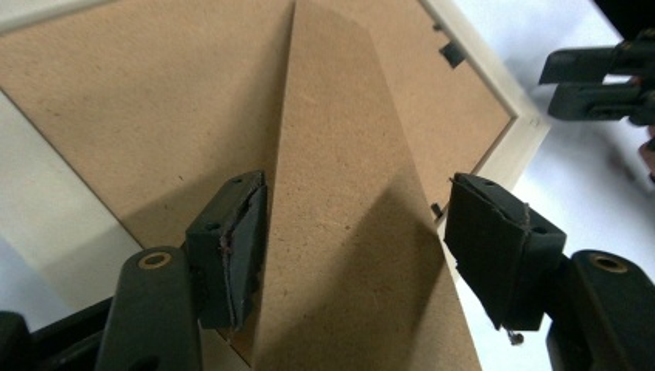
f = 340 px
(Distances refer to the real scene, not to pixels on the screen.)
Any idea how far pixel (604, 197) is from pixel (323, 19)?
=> ~259 millimetres.
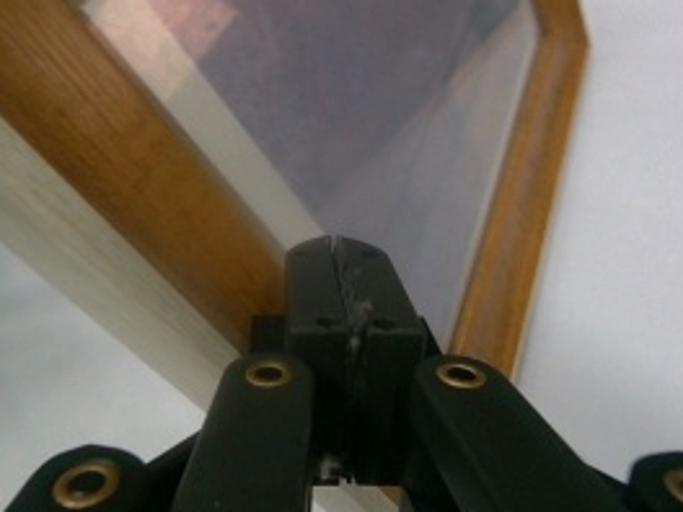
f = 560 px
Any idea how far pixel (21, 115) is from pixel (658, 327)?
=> ~201 millimetres.
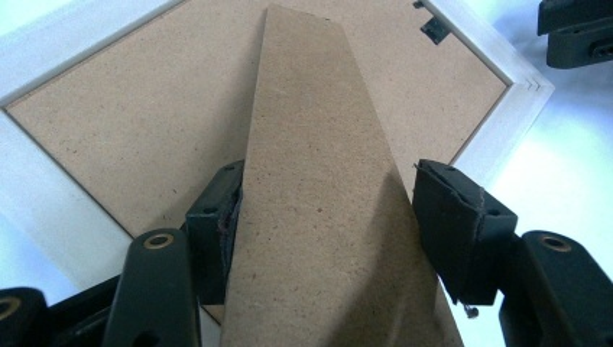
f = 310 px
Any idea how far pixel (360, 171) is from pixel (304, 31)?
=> ~115 millimetres.
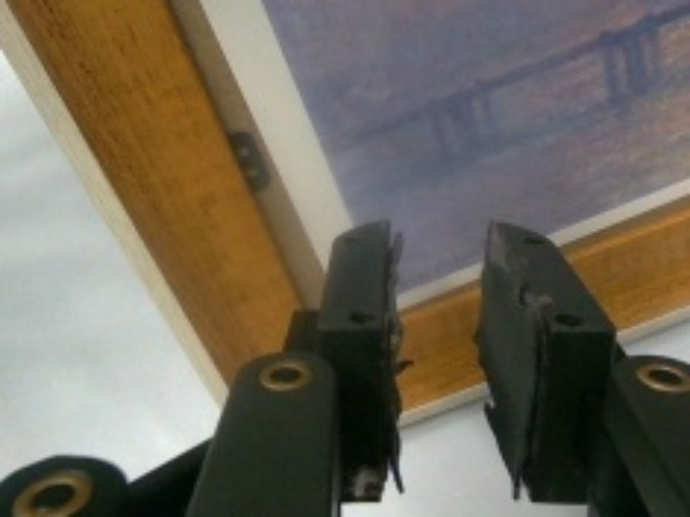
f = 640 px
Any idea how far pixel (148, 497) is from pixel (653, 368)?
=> ~56 millimetres.
